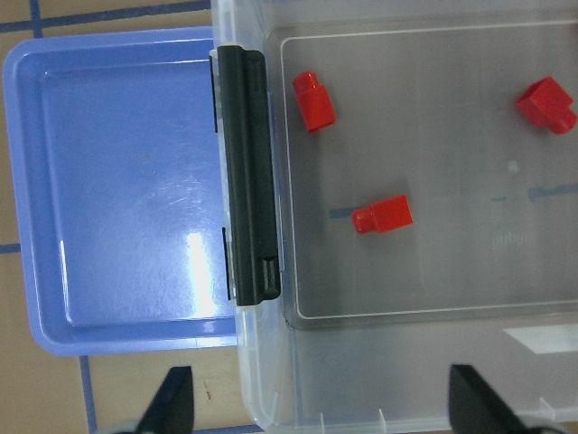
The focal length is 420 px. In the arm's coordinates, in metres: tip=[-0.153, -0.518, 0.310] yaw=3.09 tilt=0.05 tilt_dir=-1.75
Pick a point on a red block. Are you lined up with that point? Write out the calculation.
Red block: pixel (388, 214)
Spot straight below the gripper: (301, 254)
Gap right in the picture ≈ 0.087 m
Gap up in the picture ≈ 0.045 m
Picture right, in the arm's axes = (cos(yaw), sin(yaw)) = (cos(3.09), sin(3.09)) = (-0.999, 0.052)
Picture up, in the arm's axes = (-sin(yaw), cos(yaw)) = (-0.052, -0.999)
Move = gap right · picture right + gap up · picture up = 0.087 · (-0.999, 0.052) + 0.045 · (-0.052, -0.999) = (-0.089, -0.040) m
Goal = tip + move = (-0.153, -0.518) + (-0.089, -0.040) = (-0.242, -0.558) m
Distance to move = √((-0.089)² + (-0.040)²) = 0.098 m
Lined up (within 0.02 m)? 0.098 ≥ 0.02, so no
